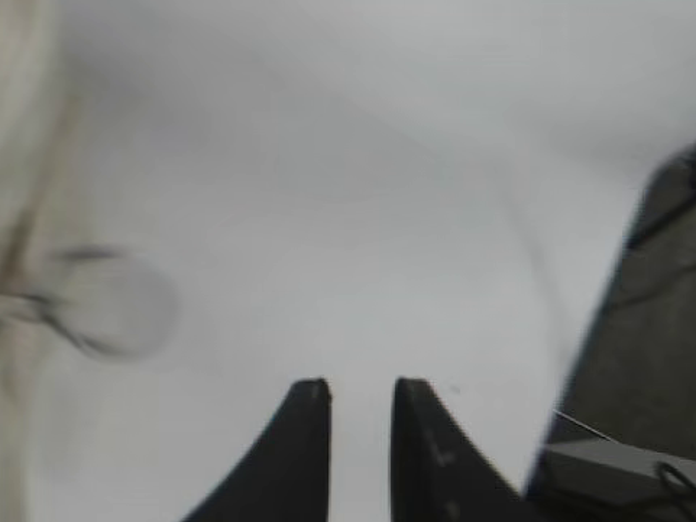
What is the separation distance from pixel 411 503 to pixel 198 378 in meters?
0.147

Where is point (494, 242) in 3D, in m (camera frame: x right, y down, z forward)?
(0.055, -0.007, 0.267)

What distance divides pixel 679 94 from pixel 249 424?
223 millimetres

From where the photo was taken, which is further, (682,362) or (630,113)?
(682,362)

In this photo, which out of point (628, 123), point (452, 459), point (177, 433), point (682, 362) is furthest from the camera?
point (682, 362)

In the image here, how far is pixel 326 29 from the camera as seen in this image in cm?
28.3

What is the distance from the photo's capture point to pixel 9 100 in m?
0.235

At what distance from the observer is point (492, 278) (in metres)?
0.262

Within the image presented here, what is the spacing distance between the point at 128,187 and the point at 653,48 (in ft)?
0.744

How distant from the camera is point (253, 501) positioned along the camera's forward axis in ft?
0.266

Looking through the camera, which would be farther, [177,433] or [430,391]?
[177,433]

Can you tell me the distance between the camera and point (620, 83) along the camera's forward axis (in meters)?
0.298

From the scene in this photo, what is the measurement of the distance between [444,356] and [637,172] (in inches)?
4.45

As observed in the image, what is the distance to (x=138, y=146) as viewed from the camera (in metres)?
0.256

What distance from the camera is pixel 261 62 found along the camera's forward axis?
10.79 inches

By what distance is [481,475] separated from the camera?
8.8 cm

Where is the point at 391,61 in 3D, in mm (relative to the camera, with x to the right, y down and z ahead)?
(17, -80, 283)
